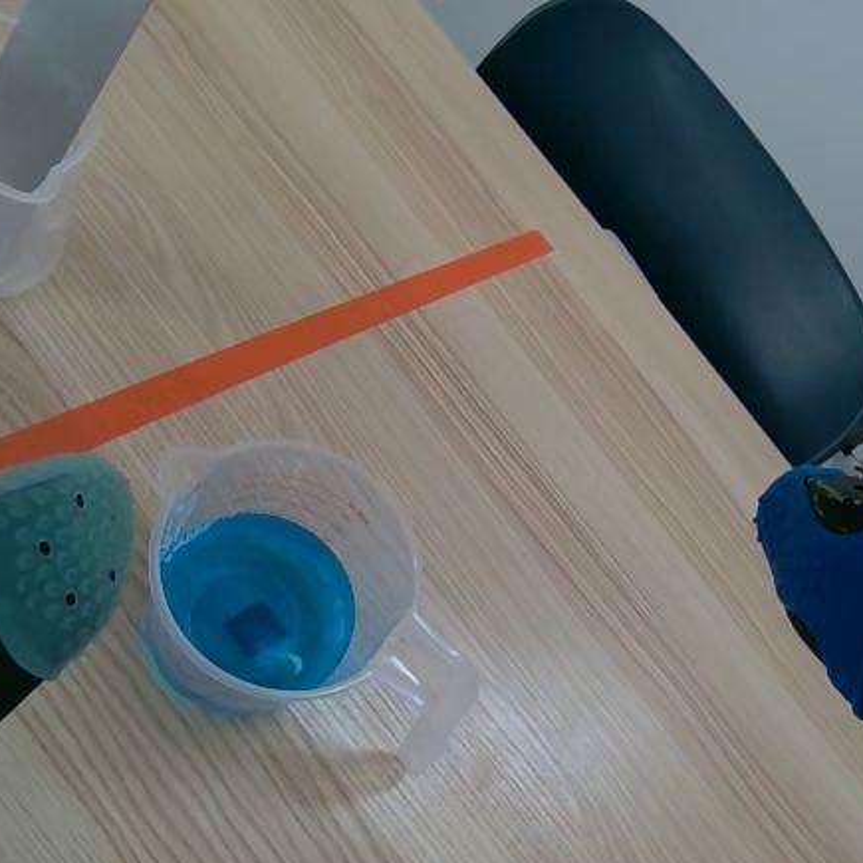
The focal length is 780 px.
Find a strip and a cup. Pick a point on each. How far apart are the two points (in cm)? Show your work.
Strip: pixel (92, 425), depth ≈ 33.8 cm
Cup: pixel (312, 487), depth ≈ 30.3 cm
Offset in the image plane ≈ 11.0 cm
Depth offset = 33.8 - 30.3 = 3.5 cm
Straight-line distance = √(offset in the image plane² + depth offset²) = √(11.0² + 3.5²) = 11.5 cm
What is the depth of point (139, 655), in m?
0.31
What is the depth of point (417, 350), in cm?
45.0
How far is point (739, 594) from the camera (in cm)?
50.0
